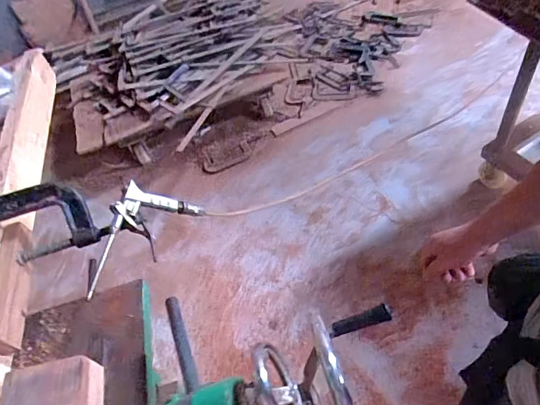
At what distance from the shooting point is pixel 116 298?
63.4 centimetres

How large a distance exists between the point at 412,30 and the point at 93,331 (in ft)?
7.775

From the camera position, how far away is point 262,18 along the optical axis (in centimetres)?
228.1

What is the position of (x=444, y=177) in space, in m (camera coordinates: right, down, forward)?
(0.755, -0.110, 1.703)

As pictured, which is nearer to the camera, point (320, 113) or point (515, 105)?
point (515, 105)

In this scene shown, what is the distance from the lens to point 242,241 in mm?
1738

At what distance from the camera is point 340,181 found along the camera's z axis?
1.819 meters

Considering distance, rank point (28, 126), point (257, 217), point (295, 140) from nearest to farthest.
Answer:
point (28, 126), point (257, 217), point (295, 140)

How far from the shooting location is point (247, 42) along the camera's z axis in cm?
211.3

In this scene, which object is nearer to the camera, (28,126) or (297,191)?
(28,126)

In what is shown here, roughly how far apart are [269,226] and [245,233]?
102 mm

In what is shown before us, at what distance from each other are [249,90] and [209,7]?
480 mm

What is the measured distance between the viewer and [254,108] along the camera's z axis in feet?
6.940

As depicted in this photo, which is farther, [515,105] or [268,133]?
[268,133]

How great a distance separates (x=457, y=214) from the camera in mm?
1586

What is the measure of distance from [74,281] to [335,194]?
3.689 feet

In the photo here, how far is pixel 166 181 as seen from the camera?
86.50 inches

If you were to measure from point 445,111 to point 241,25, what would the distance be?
1085mm

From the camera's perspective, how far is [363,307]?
4.834 feet

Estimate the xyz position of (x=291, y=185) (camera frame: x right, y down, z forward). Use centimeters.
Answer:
(10.8, -7.5, 188.2)

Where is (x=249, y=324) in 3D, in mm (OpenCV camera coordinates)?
(-68, 441, 1498)

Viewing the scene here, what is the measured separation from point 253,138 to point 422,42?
44.48 inches

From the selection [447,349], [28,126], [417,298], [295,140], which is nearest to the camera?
[28,126]
